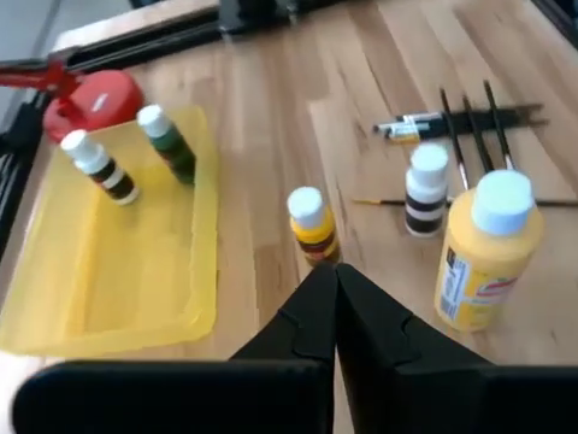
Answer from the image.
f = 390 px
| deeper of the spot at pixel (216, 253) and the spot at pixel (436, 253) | the spot at pixel (216, 253) |
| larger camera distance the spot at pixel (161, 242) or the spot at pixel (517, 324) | the spot at pixel (161, 242) |
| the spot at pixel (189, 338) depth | 35 cm |
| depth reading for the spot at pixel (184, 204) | 46 cm |
